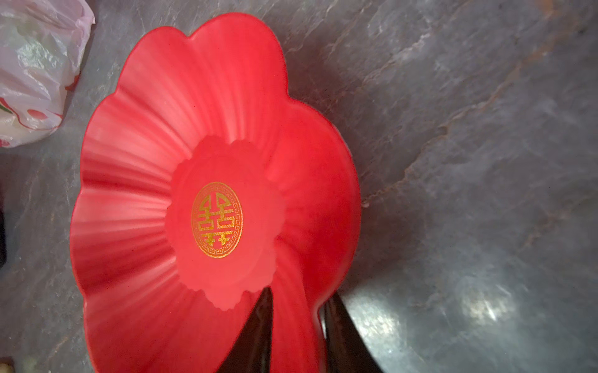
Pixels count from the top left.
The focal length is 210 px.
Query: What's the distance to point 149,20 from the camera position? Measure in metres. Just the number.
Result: 0.240
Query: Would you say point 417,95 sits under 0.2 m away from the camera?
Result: yes
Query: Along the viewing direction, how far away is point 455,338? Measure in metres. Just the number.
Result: 0.106
